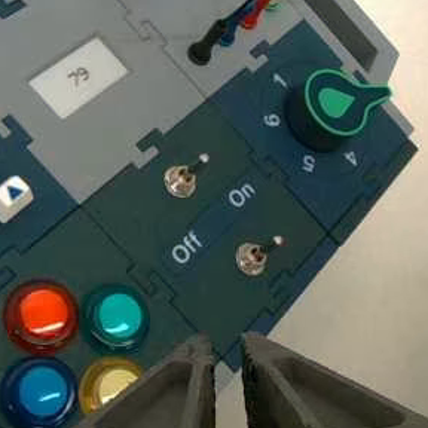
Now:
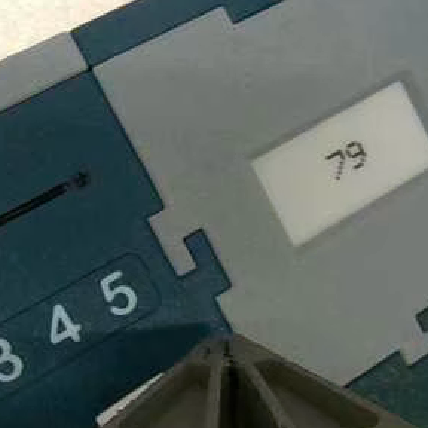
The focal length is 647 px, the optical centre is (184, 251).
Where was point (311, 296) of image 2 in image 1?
[77, 141]
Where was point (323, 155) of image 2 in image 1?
[66, 75]
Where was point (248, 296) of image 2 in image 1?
[43, 144]
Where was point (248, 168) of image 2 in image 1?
[28, 85]
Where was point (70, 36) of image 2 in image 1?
out of view
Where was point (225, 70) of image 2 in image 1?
[3, 41]
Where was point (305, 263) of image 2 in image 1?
[69, 126]
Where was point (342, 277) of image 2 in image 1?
[91, 130]
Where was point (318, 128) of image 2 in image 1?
[59, 62]
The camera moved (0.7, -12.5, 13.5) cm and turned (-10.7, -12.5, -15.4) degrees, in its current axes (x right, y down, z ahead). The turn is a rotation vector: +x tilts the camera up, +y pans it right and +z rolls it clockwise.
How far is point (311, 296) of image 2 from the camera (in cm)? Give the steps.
Same point in image 1: (77, 141)
Lens distortion: small
Without the rotation = (77, 141) rotated by (10.7, 12.5, 15.4) degrees = (267, 7)
Shift in y = 7 - 296 = -289 px
Pixels from centre = 7 - 251 = -244 px
Depth = (focal length · move down - pixels from centre · move ahead) / shift = (647 · (-12.5) - (-244) · 13.5) / (-289) = (-8087.5 - (-3294)) / (-289) = -4793.5 / (-289) = 16.6 cm
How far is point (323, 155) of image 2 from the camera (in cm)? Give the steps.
Same point in image 1: (66, 75)
Lens distortion: small
Without the rotation = (66, 75) rotated by (10.7, 12.5, 15.4) degrees = (275, -68)
Shift in y = -68 - 155 = -223 px
Pixels from centre = -68 - 251 = -319 px
Depth = (focal length · move down - pixels from centre · move ahead) / shift = (647 · (-12.5) - (-319) · 13.5) / (-223) = (-8087.5 - (-4306.5)) / (-223) = -3781 / (-223) = 17.0 cm
